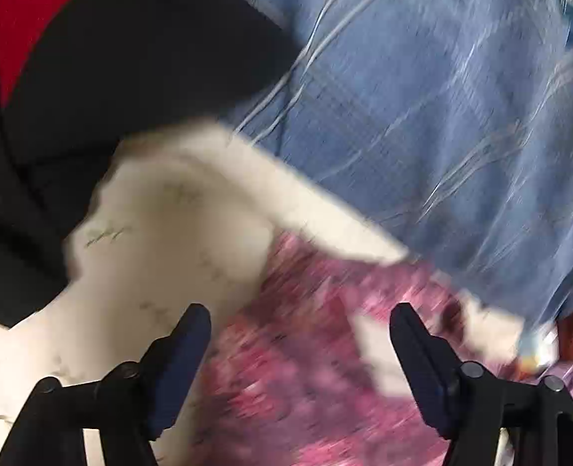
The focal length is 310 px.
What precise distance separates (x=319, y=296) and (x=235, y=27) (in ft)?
0.552

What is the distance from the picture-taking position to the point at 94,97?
102 mm

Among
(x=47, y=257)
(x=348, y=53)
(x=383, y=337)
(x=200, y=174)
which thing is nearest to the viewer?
(x=47, y=257)

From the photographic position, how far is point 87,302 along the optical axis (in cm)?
12.3

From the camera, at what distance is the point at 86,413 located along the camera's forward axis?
5.7 centimetres

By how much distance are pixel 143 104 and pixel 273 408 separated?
0.578ft

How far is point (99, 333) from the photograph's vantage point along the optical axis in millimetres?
122

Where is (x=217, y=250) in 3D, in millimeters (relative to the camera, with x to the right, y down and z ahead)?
(-40, 10, 176)

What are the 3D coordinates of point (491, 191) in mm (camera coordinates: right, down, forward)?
(169, -34, 212)

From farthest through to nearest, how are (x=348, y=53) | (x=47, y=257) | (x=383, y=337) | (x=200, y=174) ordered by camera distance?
1. (x=383, y=337)
2. (x=200, y=174)
3. (x=348, y=53)
4. (x=47, y=257)

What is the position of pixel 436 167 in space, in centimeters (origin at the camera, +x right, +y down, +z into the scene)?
(10.8, -4.7, 19.9)

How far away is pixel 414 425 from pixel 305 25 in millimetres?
335

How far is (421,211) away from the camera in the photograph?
23.4cm

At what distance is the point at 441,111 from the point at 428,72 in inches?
1.16

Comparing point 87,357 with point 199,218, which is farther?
point 199,218

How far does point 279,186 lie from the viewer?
21.1 centimetres

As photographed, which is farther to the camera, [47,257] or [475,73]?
[475,73]

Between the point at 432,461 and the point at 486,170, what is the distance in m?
0.302

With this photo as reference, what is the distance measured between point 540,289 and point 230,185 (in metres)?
0.456

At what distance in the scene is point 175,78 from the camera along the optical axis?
0.116 meters

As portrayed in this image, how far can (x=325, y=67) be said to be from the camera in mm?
149

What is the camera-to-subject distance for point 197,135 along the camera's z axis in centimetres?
17.8

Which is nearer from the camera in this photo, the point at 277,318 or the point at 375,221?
the point at 277,318
